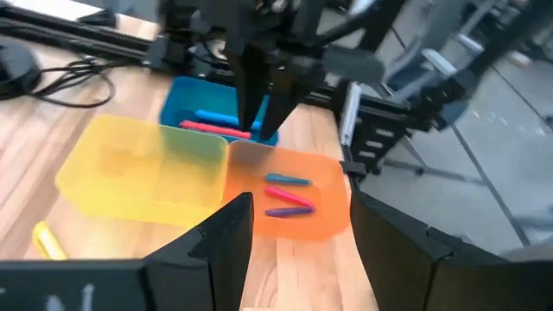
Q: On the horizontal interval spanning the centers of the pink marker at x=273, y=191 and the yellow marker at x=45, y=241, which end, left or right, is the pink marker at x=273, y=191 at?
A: right
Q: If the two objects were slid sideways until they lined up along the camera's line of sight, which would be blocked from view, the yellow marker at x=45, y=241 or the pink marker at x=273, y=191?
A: the pink marker
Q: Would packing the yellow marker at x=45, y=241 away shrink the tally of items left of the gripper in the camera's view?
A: yes
